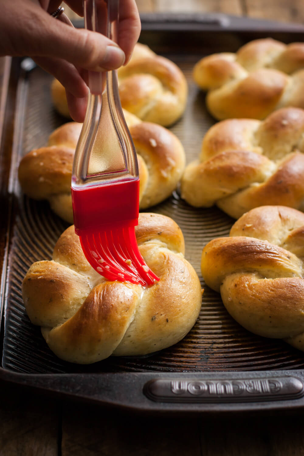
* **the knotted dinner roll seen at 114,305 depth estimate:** 34.9 centimeters
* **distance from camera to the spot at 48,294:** 36.5 centimeters
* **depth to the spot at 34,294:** 36.9 centimeters
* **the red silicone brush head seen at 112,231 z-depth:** 35.3 centimeters
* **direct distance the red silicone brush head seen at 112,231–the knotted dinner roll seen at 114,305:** 3.9 centimeters
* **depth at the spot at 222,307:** 39.5 centimeters
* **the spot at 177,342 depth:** 37.1 centimeters
